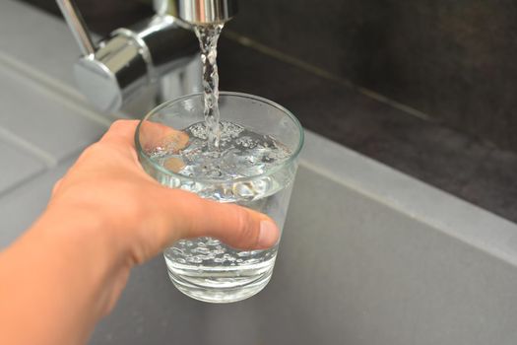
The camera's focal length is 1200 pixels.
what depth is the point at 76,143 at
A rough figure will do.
0.87 m.
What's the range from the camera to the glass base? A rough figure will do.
0.65 m.
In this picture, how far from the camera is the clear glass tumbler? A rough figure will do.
0.60 m.
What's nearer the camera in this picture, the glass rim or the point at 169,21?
The glass rim.
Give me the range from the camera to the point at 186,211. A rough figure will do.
0.55 m.
